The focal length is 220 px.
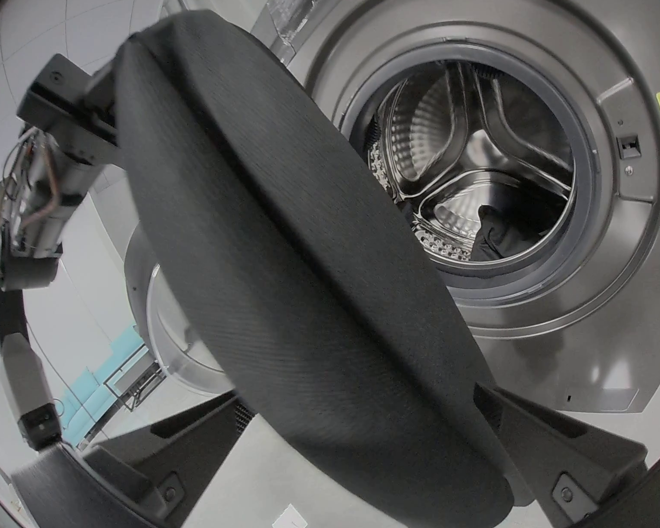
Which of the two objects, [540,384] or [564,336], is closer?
[564,336]

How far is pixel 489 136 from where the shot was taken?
1.119 ft

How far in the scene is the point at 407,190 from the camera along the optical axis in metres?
0.58

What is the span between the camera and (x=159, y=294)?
0.36 m

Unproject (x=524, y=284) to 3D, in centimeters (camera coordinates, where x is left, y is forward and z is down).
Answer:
(-23.0, 20.6, 2.2)

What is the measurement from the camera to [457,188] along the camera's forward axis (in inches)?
18.40

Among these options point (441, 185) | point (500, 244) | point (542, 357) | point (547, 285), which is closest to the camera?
point (547, 285)

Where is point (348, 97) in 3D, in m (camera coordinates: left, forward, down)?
(-0.017, 0.239, -0.205)

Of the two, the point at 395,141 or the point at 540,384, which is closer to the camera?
the point at 540,384

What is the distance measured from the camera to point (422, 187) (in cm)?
53.8

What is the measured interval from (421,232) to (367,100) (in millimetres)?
423

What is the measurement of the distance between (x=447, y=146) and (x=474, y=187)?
11.4 cm

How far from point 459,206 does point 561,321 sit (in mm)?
376

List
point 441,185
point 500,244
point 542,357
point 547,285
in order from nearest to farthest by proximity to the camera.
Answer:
point 547,285 → point 542,357 → point 500,244 → point 441,185

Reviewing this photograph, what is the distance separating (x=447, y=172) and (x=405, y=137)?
14.3cm

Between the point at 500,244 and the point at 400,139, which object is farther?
the point at 400,139

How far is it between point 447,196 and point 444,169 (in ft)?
0.25

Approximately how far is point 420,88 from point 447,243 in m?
0.38

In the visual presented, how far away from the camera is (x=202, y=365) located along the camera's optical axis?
15.72 inches

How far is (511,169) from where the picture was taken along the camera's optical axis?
0.35 meters

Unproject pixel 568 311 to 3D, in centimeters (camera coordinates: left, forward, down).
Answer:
(-28.4, 17.4, 5.5)

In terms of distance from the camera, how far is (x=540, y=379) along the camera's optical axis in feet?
0.78

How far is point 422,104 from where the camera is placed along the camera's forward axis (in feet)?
1.39
